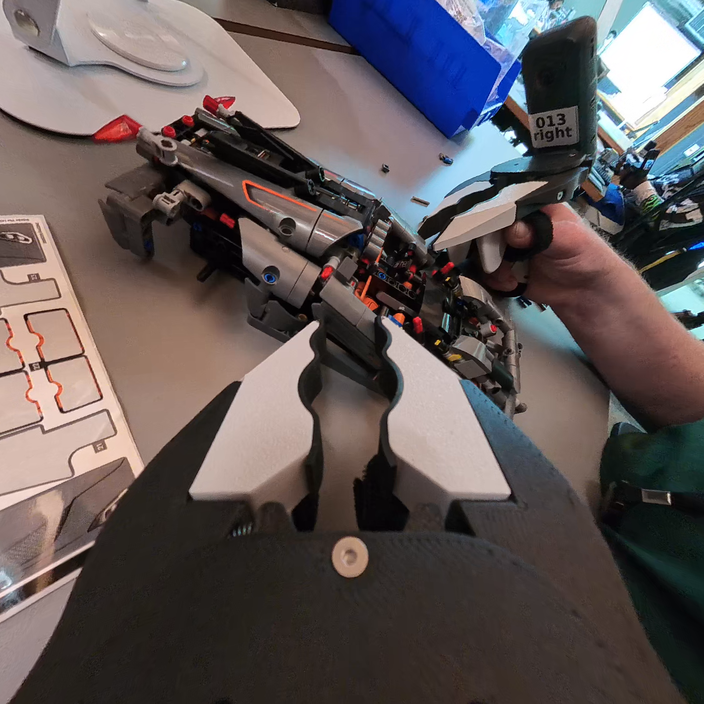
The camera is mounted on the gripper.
- Taking depth into account, what's the distance between point (640, 592) and point (135, 394)? Use a full sentence.
- The distance separating point (640, 592) and point (135, 394) is roughly 31.8cm.
- How far is point (254, 163) from me, looking through this camera? Use a full sentence.
- From the lens, point (254, 163) is about 14.6cm away.
- Tell me the distance from the viewpoint to point (135, 394). Use a full sentence.
- The estimated depth of point (135, 394) from the camera is 13.3cm.
- From this vantage point, how far off is point (610, 112)? Use a full sentence.
- In camera coordinates, point (610, 112) has a depth of 426.9cm.
